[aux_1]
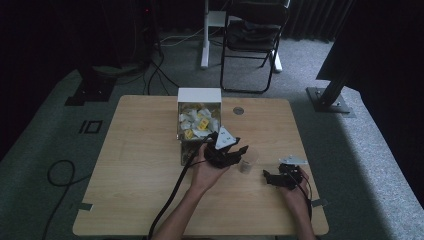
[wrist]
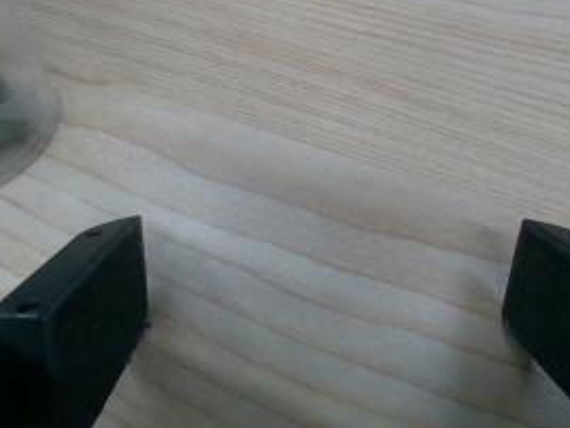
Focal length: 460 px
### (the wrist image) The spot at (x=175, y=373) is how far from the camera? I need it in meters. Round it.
Roughly 0.09 m.

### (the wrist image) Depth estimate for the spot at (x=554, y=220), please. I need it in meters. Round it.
Estimated at 0.11 m.

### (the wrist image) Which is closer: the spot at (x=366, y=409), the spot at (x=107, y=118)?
Closer: the spot at (x=366, y=409)

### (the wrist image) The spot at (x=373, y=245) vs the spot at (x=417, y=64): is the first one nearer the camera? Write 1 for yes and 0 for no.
1

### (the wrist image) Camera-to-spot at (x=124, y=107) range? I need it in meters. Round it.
It's about 0.13 m away.

